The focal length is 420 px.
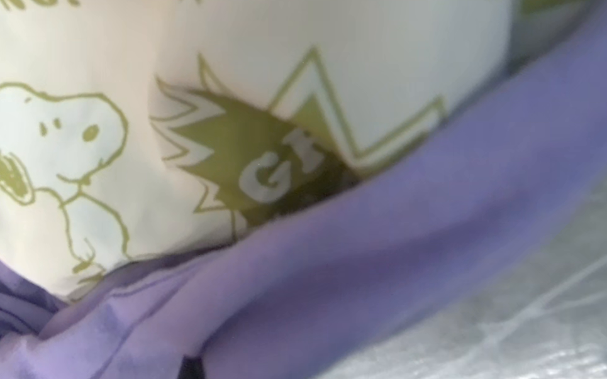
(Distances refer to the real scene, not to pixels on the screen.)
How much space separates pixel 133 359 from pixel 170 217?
36mm

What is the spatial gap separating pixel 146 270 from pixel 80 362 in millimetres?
41

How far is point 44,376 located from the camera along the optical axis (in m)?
0.130

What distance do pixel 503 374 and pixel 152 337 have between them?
86mm

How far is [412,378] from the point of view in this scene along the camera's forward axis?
0.424 ft

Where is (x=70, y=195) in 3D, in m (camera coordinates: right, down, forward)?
(-0.057, 0.002, 0.096)

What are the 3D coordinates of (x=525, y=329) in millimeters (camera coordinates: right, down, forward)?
(50, 29, 118)

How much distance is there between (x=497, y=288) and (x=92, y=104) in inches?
4.11

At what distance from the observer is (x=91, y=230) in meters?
0.099

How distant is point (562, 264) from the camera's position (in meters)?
0.113

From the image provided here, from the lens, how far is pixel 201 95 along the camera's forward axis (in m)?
0.072

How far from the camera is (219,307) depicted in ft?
0.296

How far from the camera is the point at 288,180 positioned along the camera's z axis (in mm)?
85

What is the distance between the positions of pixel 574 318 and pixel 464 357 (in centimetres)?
2.6

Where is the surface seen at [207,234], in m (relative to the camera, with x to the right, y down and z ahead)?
(-0.022, 0.009, 0.096)

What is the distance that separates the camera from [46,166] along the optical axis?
93mm

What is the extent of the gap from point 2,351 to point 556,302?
0.170 metres

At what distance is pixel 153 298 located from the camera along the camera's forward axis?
10.3 centimetres
